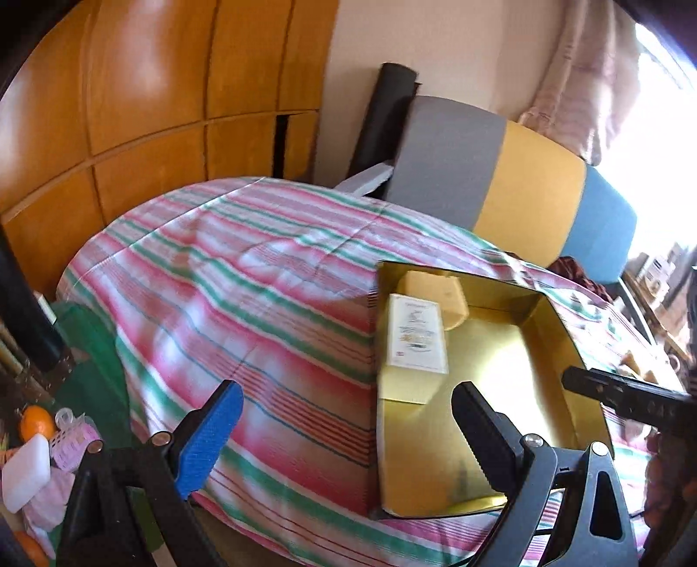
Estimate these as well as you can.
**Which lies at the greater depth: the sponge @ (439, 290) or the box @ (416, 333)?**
The more distant is the sponge.

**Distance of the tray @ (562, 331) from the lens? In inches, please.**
Somewhere near 11.0 in.

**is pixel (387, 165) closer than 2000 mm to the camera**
Yep

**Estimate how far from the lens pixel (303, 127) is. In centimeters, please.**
Estimated at 104.6 cm.

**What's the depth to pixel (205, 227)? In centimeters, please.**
Approximately 41.7 cm.

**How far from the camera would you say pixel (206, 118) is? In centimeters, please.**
Around 58.3 cm.

